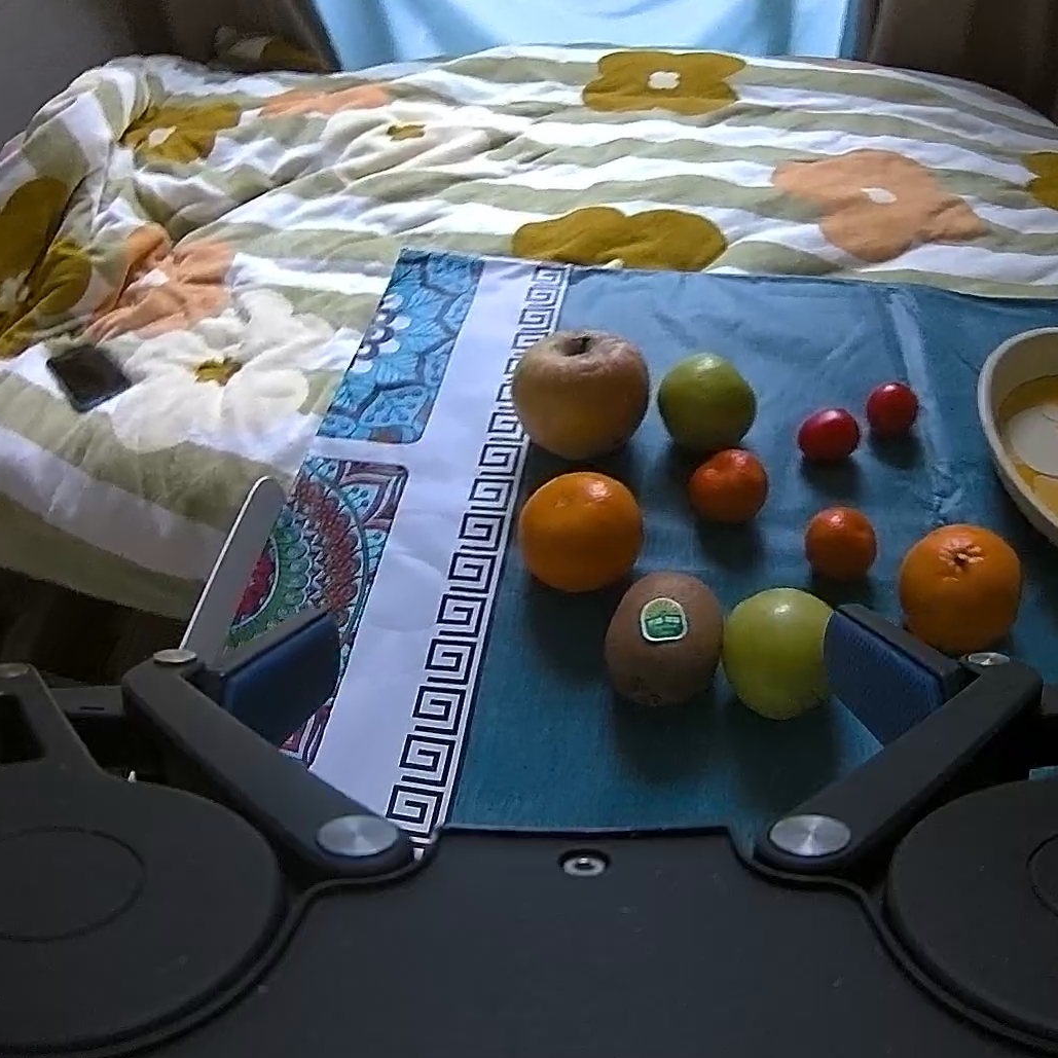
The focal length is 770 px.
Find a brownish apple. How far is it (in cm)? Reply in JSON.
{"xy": [580, 393], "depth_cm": 38.7}
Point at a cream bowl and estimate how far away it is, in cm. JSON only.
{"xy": [1025, 357], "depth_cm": 43.6}
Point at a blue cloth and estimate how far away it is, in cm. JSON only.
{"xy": [804, 748], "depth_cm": 30.6}
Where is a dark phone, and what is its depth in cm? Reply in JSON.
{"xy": [89, 377], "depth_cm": 78.9}
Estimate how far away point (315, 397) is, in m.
0.745
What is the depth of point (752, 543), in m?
0.383
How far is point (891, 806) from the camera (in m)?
0.065
